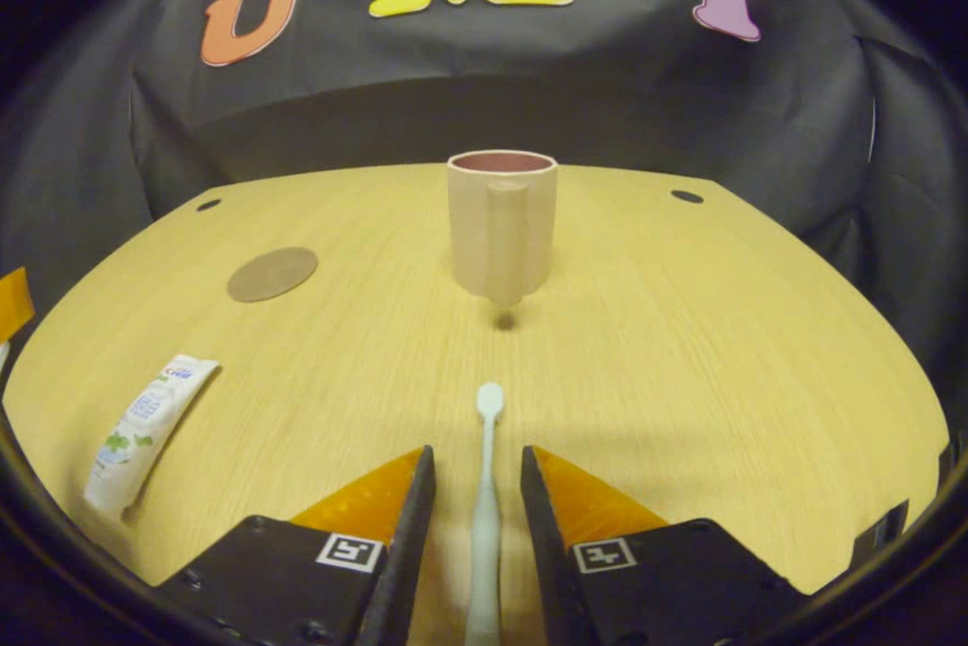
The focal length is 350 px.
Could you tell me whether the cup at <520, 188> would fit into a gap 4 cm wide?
No.
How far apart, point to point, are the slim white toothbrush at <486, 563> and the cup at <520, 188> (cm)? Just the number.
20.4
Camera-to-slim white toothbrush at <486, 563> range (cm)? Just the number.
10.3
